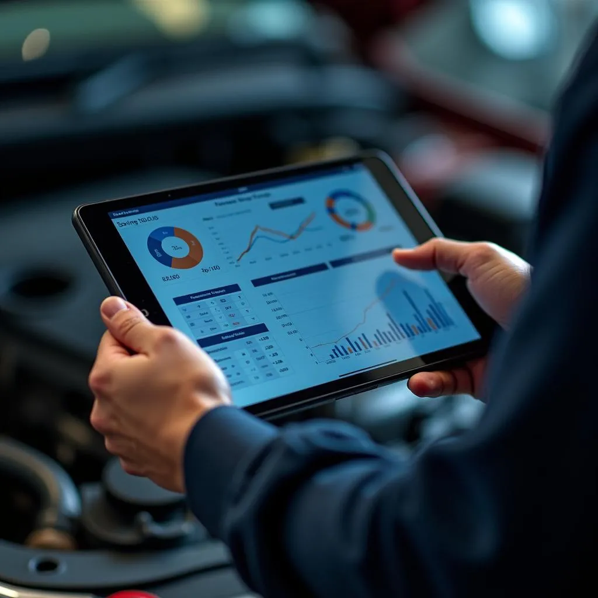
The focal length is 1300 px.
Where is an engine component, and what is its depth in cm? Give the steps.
Position in the image: (135, 513)
Opposite edges: (82, 499), (204, 532)
Size in pixels = √((204 - 82)² + (532 - 499)²) = 126 px
Actual size ≈ 10.2 cm
Distance = focal length · actual size / size in pixels = 1300 · 10.2 / 126 = 105.2 cm
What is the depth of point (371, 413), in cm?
120.9
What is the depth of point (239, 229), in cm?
98.9
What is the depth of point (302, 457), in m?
0.767
